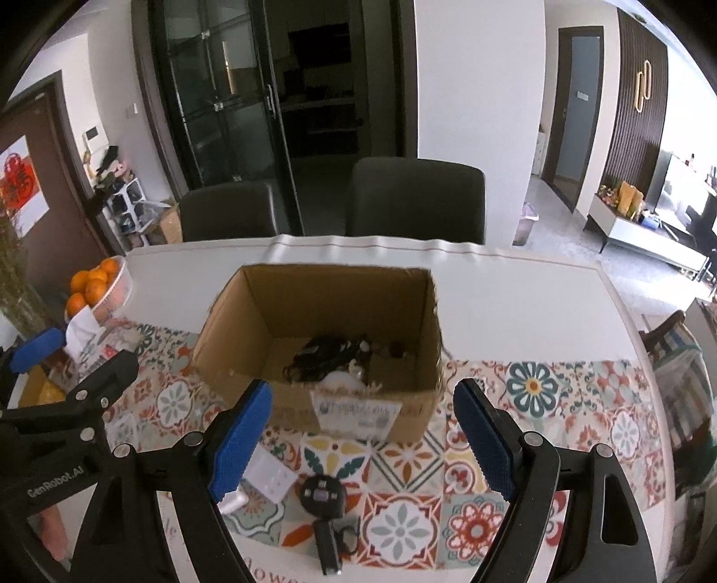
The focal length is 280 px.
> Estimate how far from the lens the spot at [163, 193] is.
57.2in.
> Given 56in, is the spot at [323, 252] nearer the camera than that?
Yep.
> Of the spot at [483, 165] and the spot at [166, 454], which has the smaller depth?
The spot at [166, 454].
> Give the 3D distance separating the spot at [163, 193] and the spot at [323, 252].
68.0in.
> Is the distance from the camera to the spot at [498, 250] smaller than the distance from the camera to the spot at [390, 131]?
Yep.
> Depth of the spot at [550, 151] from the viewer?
94.8in.
